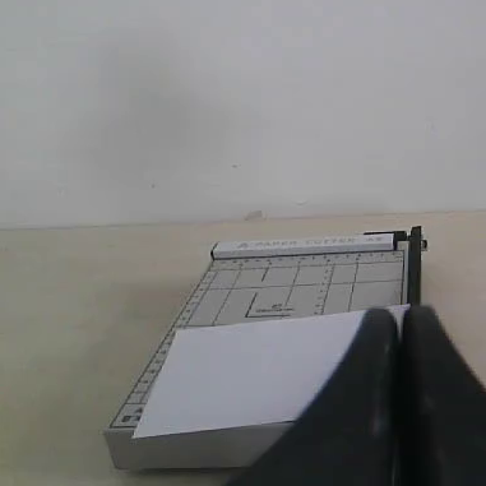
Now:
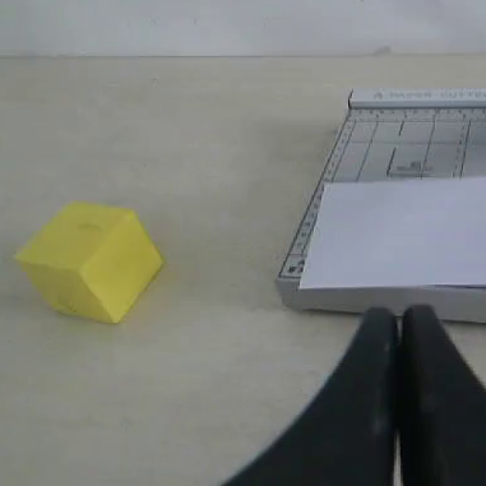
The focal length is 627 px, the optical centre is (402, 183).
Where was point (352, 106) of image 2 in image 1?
[216, 257]
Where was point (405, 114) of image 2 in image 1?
[269, 261]
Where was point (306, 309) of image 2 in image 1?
[143, 470]
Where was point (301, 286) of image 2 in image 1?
[136, 435]
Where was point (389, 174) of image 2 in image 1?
[248, 316]
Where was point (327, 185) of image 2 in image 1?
[179, 331]
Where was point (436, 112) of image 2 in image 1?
[302, 259]
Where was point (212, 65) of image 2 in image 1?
[69, 236]
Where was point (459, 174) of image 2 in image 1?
[321, 311]
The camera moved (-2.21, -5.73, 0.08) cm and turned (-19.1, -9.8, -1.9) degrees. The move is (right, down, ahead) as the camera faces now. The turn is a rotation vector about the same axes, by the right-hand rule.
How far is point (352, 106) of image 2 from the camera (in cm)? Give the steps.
Same point in image 1: (216, 257)
Lens distortion: small
With the camera's turn undone = (216, 257) rotated by (19.1, 9.8, 1.9) degrees = (328, 42)
Disparity in y = 42 − 106 = -64 px
Pixels from centre = 42 − 183 = -141 px
Depth = (focal length × move down − pixels from centre × move ahead) / disparity = (627 × (-5.73) − (-141) × 0.08) / (-64) = (-3592.71 − (-11.28)) / (-64) = -3581.43 / (-64) = 56.0 cm
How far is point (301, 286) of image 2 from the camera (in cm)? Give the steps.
Same point in image 1: (136, 435)
Lens distortion: small
With the camera's turn undone = (136, 435) rotated by (19.1, 9.8, 1.9) degrees = (265, 200)
Disparity in y = 200 − 286 = -86 px
Pixels from centre = 200 − 183 = 17 px
Depth = (focal length × move down − pixels from centre × move ahead) / disparity = (627 × (-5.73) − 17 × 0.08) / (-86) = (-3592.71 − 1.36) / (-86) = -3594.07 / (-86) = 41.8 cm
